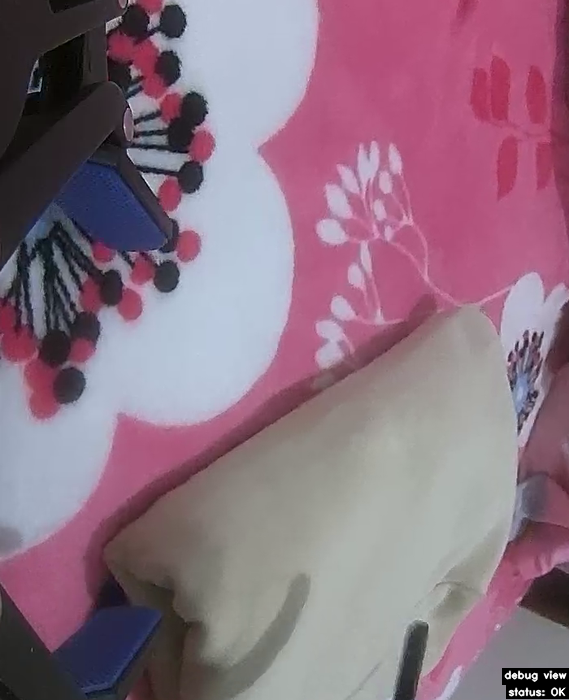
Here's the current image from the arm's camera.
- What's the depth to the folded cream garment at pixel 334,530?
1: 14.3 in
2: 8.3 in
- 2
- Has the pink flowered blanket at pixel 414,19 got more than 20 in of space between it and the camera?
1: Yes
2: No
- 2
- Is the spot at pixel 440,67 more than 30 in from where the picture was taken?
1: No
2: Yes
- 1
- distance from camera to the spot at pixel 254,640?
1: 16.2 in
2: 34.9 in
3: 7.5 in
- 3
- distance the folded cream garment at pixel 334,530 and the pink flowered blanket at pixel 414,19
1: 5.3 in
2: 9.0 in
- 2
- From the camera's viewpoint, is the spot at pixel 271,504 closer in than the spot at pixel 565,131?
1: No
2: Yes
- 2
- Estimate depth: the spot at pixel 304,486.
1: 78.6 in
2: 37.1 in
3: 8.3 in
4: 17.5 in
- 3
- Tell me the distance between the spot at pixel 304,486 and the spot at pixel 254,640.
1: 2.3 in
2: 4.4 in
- 1
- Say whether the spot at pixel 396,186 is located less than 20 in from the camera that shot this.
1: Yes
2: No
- 1
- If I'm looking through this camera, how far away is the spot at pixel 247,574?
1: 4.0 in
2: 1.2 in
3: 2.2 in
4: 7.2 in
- 4
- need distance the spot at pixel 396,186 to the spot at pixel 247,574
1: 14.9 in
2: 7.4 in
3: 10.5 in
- 2
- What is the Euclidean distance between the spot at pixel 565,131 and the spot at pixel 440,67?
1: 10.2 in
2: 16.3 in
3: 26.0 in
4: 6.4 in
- 1
